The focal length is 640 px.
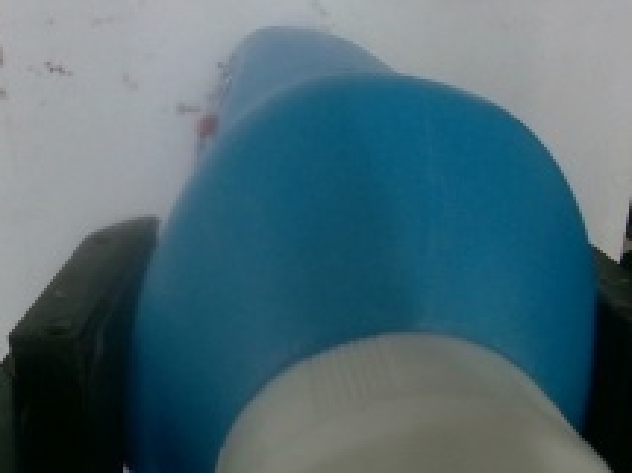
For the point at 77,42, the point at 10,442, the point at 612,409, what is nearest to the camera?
the point at 10,442

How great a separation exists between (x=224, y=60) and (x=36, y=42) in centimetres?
5.5

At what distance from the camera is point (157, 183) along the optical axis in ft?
0.648

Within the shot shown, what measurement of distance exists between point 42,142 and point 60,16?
0.124 ft

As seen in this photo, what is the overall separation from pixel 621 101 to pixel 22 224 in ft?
0.643

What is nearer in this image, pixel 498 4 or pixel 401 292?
pixel 401 292

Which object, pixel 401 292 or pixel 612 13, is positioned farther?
pixel 612 13

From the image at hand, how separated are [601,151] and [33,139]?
0.182 metres

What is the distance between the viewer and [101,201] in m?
0.197

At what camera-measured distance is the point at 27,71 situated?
7.12 inches

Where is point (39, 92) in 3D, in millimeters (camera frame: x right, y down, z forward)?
(-82, -43, 183)

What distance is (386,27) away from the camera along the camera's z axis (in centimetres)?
19.4

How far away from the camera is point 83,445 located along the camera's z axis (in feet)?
0.236

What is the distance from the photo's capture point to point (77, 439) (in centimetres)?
7.2

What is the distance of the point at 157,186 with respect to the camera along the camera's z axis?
19.8 centimetres

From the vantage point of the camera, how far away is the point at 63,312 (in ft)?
0.244

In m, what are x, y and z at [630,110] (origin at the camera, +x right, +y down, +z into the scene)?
(0.101, -0.041, 0.213)

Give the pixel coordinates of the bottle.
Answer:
[365,254]
